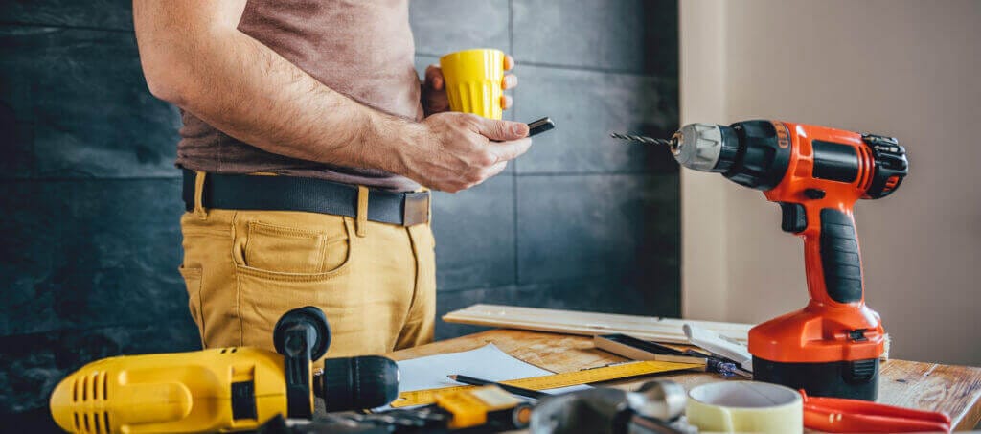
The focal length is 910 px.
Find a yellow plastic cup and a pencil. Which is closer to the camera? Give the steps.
Yellow plastic cup: pixel (475, 80), depth ~ 111.2 cm
Pencil: pixel (500, 385), depth ~ 85.9 cm
Compare the depths: 85.9 < 111.2
Answer: pencil
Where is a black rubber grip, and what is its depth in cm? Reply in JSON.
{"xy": [840, 257], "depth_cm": 87.8}
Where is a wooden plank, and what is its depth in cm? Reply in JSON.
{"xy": [589, 322], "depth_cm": 121.3}
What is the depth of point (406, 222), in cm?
121.8
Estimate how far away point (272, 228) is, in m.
1.098
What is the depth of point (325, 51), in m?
1.113
